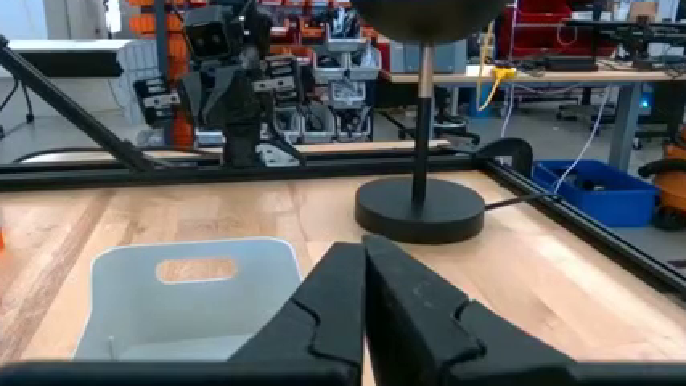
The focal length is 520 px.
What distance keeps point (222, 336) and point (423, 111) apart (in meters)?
0.33

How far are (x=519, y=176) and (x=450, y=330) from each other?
0.70 metres

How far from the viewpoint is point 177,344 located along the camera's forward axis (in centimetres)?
39.0

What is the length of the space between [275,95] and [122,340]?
1.010 feet

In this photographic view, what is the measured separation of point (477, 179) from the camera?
30.20 inches

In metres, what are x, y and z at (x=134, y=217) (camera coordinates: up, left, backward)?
(-0.029, 0.250, -0.609)

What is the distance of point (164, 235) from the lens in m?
0.57

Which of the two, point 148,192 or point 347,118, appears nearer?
point 148,192

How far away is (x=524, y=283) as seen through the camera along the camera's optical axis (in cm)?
49.6

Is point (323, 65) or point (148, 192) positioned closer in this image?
point (148, 192)

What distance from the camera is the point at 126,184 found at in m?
0.70

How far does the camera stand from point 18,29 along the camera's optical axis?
4.40 meters

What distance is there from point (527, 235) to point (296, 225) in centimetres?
25.8

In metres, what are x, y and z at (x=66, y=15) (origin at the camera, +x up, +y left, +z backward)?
(1.626, 2.536, -4.513)

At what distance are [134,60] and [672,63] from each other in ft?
9.62

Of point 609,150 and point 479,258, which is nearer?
point 479,258

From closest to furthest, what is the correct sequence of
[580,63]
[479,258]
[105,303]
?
[105,303] → [479,258] → [580,63]

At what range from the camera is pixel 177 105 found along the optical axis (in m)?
0.57

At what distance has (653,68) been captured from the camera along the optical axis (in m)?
2.78

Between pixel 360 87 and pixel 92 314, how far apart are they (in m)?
2.04

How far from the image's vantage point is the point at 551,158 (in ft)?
10.92

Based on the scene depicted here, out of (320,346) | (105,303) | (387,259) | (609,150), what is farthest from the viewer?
(609,150)

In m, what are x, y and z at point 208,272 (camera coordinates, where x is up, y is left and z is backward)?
(-0.064, 0.111, -0.422)
